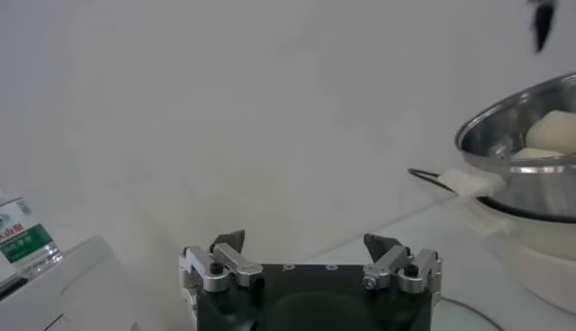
The point at (324, 245) is how far from the camera? Give it in centimeters.
Answer: 74.8
What distance is the point at (55, 249) from the camera at? Give it in centimeters.
Answer: 53.3
Which is farther from the spot the photo was taken from, the point at (339, 188) or the point at (372, 26)?
Answer: point at (339, 188)
